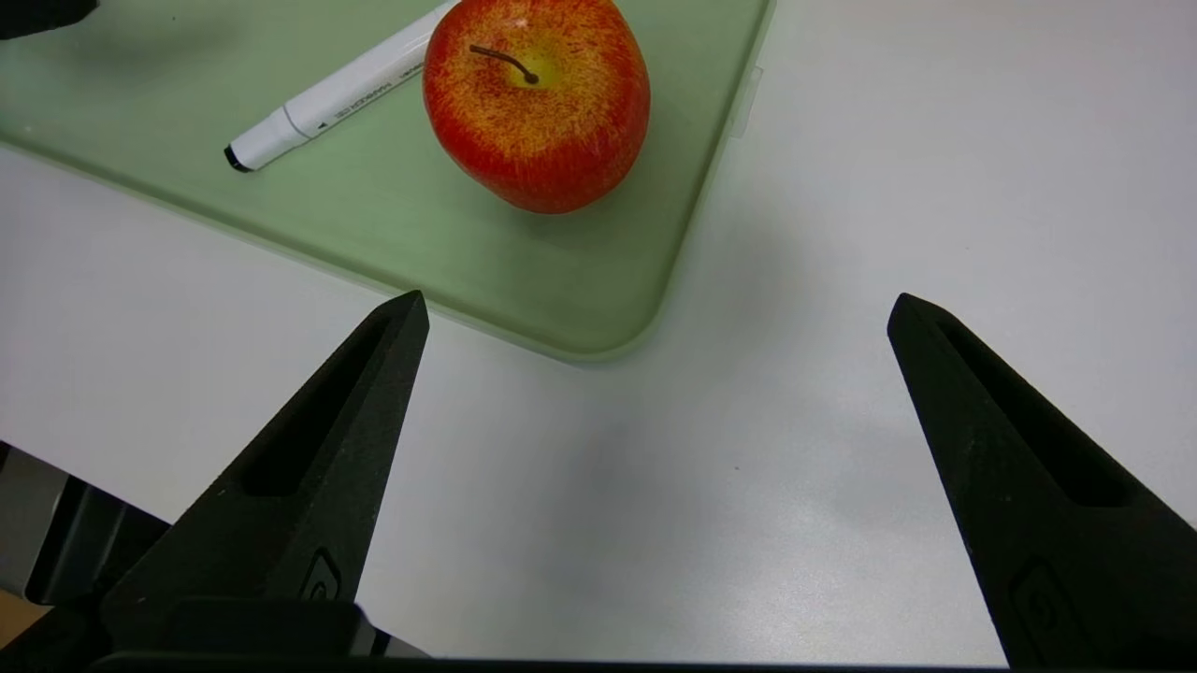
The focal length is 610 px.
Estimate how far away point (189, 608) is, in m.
0.059
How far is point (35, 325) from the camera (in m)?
0.308
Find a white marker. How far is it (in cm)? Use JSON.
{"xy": [388, 64], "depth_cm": 26.2}
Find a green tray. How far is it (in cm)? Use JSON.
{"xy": [135, 87], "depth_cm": 30.2}
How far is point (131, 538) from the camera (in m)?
0.420
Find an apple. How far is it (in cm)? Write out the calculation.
Location: (534, 62)
Edges: (425, 106), (649, 106)
Size in pixels = 649 - 425 = 224 px
Physical size ≈ 7.5 cm
Depth = focal length × physical size / size in pixels = 610 × 7.5 / 224 = 20.4 cm
